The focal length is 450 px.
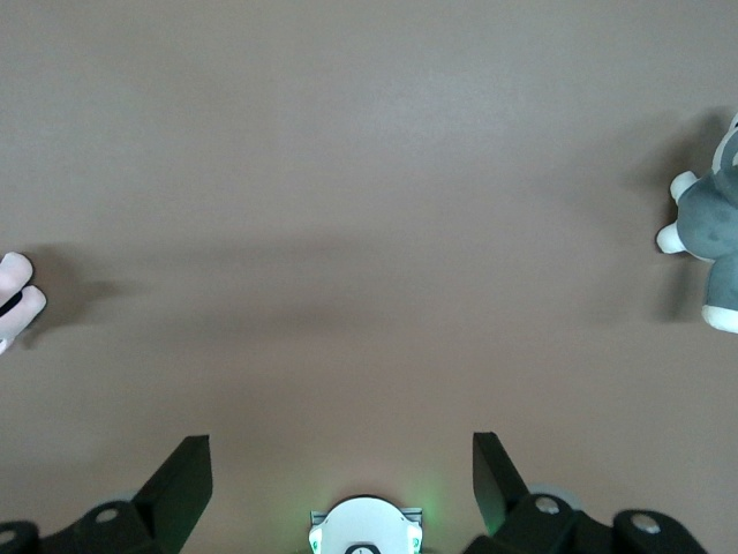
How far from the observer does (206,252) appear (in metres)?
0.638

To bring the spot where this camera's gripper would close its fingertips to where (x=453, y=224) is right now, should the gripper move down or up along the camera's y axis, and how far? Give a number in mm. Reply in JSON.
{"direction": "up", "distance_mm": 136}

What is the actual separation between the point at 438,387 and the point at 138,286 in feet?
1.547

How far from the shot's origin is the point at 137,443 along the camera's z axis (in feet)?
2.350

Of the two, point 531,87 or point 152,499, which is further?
point 531,87

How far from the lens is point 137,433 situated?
712 mm

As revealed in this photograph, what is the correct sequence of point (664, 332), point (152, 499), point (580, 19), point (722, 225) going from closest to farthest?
point (152, 499) → point (722, 225) → point (580, 19) → point (664, 332)

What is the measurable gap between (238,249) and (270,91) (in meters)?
0.219

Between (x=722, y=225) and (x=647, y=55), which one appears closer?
(x=722, y=225)

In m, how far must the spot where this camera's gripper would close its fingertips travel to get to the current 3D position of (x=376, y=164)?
0.491

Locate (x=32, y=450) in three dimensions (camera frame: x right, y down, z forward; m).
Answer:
(-0.553, 0.280, 0.721)

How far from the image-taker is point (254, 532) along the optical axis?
2.482 ft

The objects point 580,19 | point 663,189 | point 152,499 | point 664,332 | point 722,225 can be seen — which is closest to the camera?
point 152,499

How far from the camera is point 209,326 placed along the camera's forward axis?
2.182ft

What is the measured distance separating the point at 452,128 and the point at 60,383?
0.704 meters

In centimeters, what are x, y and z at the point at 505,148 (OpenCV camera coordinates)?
(18.0, -17.5, 59.8)

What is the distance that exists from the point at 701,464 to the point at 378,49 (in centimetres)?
80.4

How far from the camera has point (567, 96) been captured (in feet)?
1.903

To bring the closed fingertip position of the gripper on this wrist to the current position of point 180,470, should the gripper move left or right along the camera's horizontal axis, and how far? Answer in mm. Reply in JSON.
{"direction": "left", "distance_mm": 43}

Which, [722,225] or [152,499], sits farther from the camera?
[722,225]

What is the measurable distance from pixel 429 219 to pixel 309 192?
6.70 inches

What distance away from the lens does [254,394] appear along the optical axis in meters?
0.692

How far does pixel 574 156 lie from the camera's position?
599mm

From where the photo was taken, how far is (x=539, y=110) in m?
0.585

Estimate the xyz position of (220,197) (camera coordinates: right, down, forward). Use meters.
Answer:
(-0.210, -0.112, 0.618)

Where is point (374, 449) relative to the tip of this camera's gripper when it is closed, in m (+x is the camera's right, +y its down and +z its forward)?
(0.015, 0.214, 0.549)

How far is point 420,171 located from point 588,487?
0.581 metres
